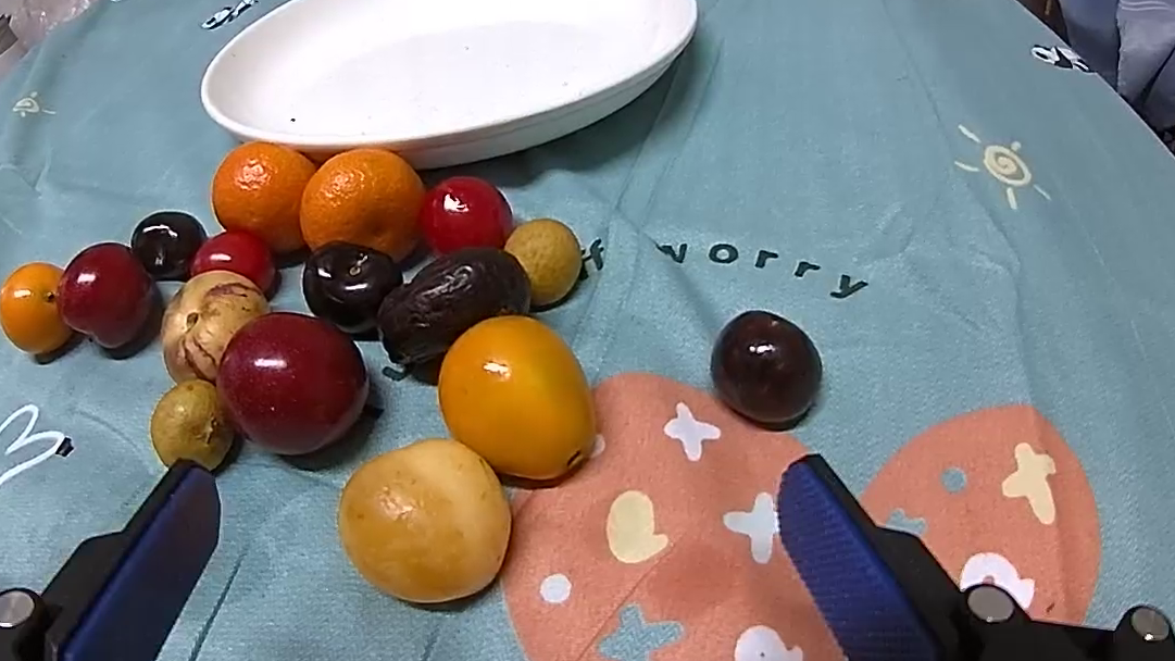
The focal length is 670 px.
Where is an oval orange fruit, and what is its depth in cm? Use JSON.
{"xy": [363, 199], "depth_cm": 21.8}
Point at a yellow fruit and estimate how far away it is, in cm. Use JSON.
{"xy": [514, 396], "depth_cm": 15.3}
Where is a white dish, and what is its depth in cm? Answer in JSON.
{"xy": [478, 52], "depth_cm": 35.2}
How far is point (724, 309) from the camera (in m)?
0.196
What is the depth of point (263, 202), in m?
0.231
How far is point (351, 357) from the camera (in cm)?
17.7
